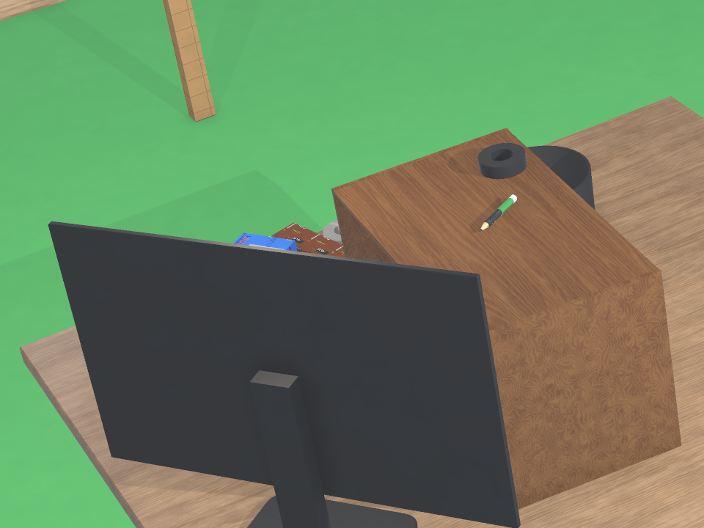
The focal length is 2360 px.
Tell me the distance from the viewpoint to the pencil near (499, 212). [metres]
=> 3.11
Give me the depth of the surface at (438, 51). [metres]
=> 5.95
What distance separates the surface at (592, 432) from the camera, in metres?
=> 3.02
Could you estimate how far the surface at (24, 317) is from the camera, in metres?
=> 5.19
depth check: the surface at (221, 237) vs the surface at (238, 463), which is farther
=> surface at (221, 237)
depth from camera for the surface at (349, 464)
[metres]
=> 2.91
